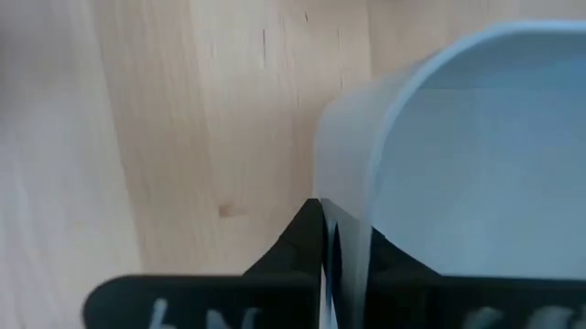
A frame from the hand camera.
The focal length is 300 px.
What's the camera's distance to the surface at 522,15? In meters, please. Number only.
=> 0.168
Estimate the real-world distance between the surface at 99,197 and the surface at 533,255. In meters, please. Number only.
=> 0.229
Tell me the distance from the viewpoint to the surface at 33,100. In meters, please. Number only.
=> 0.146
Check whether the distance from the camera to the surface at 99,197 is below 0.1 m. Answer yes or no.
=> No.
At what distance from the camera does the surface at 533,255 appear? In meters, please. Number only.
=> 0.152
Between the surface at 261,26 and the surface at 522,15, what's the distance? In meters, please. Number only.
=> 0.149
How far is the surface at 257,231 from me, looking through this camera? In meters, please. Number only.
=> 0.166
